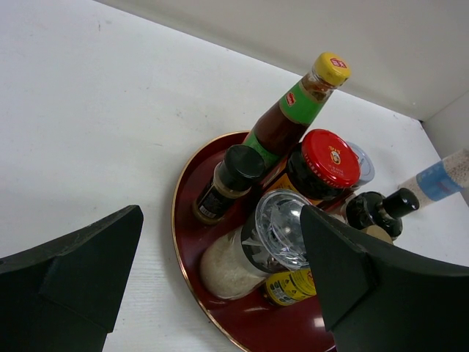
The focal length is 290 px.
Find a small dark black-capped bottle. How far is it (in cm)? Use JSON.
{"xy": [242, 168], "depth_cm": 25.6}
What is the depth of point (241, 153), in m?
0.266
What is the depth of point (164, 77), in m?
0.437
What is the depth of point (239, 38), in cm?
56.4
